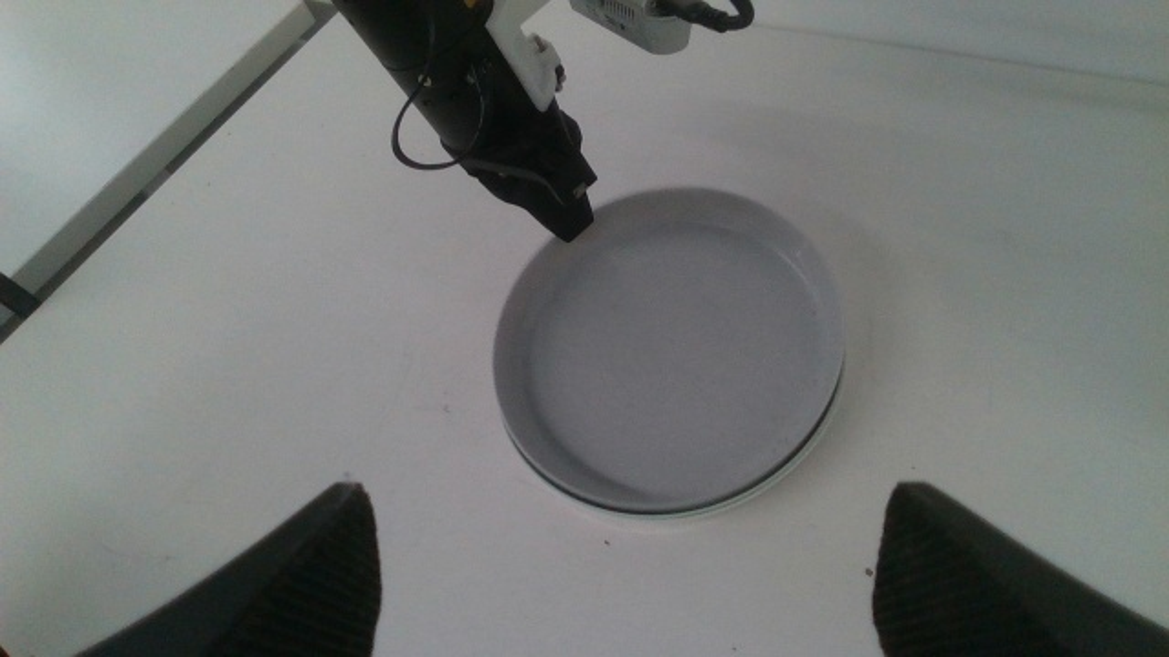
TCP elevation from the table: 276 mm
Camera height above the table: 389 mm
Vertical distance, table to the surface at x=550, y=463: 20 mm
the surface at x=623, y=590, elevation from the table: 0 mm
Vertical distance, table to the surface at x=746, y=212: 20 mm
